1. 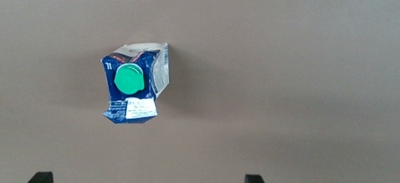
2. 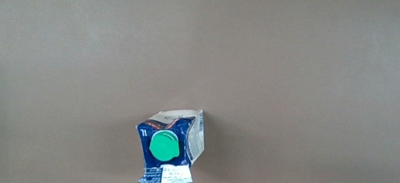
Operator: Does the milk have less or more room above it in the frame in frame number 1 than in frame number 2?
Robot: Less
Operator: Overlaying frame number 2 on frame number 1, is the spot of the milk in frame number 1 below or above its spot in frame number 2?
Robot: Above
